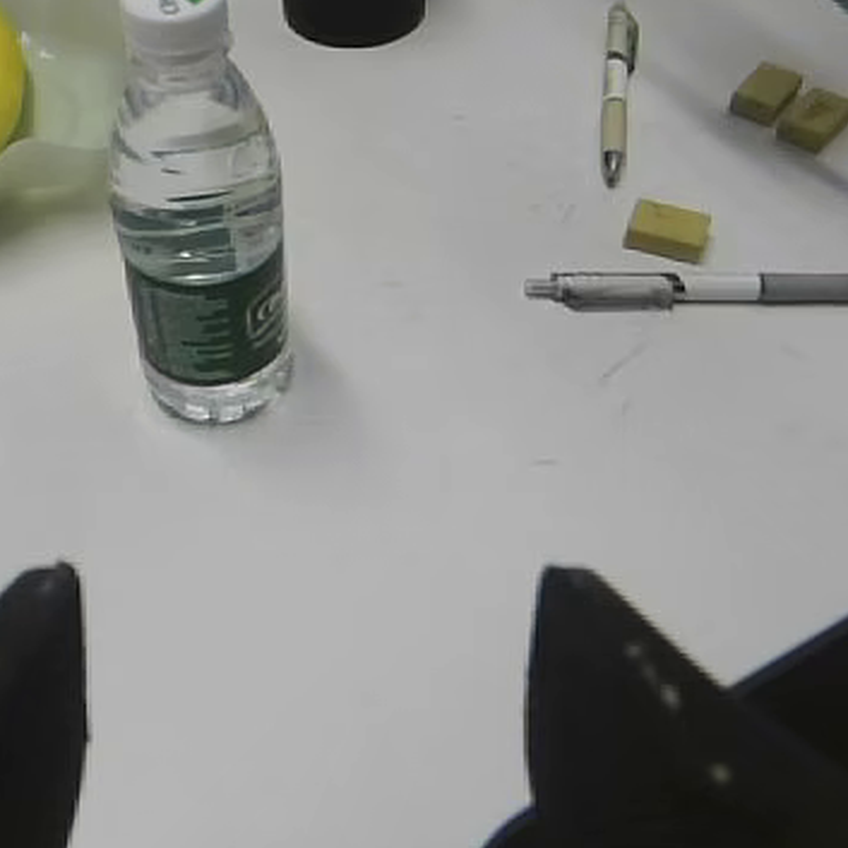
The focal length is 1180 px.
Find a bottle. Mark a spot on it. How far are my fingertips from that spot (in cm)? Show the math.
Where the fingertips would meet: at (304, 682), depth ~ 12.0 cm
Bottle: at (193, 150), depth ~ 36.7 cm
Ahead = object depth - fingertip depth = 36.7 - 12.0 = 24.7 cm
Right of the fingertips ~ -2.9 cm
Down from the fingertips ~ -9.2 cm
Distance = sqrt(ahead**2 + right**2 + down**2) = sqrt(24.7**2 + (-2.9)**2 + (-9.2)**2) = 26.5 cm
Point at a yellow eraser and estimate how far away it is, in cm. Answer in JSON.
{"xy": [669, 231], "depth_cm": 49.8}
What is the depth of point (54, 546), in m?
0.42
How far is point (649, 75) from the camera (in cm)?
59.2
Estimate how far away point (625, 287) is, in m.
0.48
